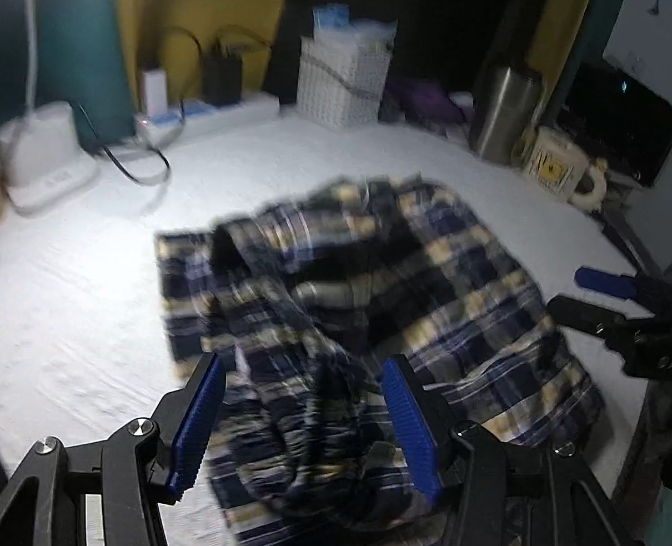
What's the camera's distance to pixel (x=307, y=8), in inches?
14.2 inches
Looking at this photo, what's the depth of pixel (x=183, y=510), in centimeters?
12.3 centimeters
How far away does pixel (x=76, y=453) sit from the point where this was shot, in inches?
2.3 inches
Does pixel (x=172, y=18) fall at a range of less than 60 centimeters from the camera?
yes
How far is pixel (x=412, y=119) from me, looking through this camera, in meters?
0.506 meters
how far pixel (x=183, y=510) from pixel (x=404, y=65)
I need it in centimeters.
66.3 centimeters
